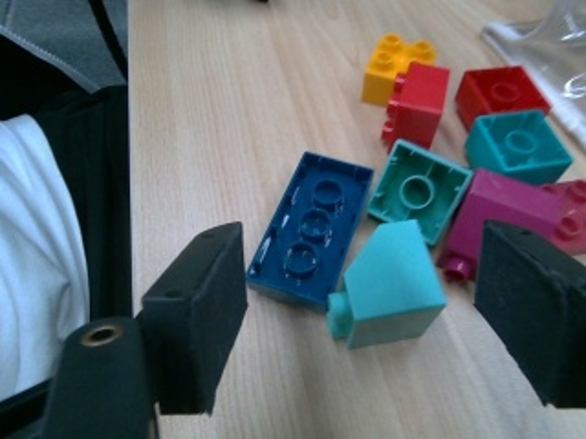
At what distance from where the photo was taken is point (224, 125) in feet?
0.668

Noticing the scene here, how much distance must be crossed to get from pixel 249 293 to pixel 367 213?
60 mm

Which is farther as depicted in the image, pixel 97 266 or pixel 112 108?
pixel 112 108

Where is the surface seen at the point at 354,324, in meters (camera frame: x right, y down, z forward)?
(0.019, 0.032, 0.119)

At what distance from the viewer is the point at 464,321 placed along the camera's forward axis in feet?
0.474

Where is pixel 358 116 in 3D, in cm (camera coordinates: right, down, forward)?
(3.4, -5.4, 20.5)

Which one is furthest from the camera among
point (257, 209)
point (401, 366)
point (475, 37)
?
point (475, 37)

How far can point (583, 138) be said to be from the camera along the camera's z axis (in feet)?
0.609

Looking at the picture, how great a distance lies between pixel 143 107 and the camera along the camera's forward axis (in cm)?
21.2

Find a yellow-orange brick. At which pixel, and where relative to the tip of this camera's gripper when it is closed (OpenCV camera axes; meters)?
[390,63], offset (0.029, -0.083, 0.080)

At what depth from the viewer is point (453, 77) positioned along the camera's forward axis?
21.9 cm

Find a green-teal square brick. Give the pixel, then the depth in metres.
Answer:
(418, 192), 0.163 metres

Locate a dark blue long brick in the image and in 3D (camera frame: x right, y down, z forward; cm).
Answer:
[312,227], at (0.8, 0.3, 15.9)

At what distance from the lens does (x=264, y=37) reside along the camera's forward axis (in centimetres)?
24.4

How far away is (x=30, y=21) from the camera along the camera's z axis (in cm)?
143.6

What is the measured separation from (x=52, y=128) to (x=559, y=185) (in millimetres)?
312

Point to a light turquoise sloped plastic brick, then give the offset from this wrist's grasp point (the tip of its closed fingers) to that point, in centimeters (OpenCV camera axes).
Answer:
[390,282], offset (1.1, 1.3, 1.0)

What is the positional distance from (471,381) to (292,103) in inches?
6.09

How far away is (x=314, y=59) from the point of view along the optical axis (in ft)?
0.758

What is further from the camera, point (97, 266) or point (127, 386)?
point (97, 266)

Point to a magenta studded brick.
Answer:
[508, 214]

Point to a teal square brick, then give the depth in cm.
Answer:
[519,143], 16.8 cm
